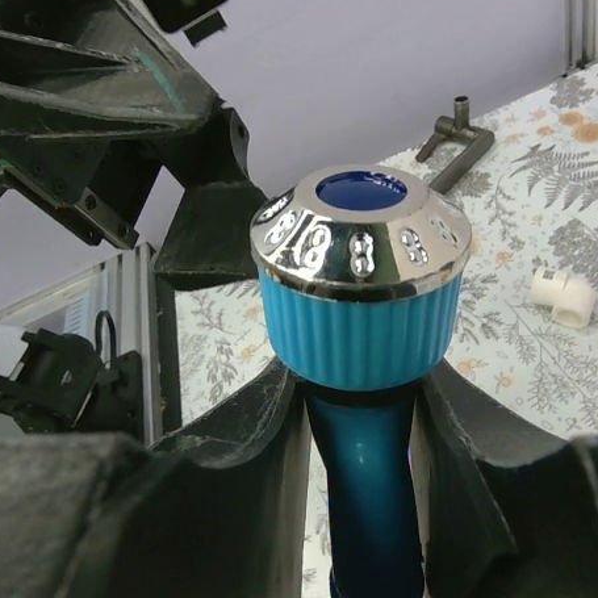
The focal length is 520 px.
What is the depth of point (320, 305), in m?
0.084
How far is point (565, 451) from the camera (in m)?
0.039
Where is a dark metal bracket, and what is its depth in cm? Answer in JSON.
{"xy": [450, 130], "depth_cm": 69.9}
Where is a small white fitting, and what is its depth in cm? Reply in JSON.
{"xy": [563, 292], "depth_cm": 47.7}
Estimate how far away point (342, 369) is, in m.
0.093
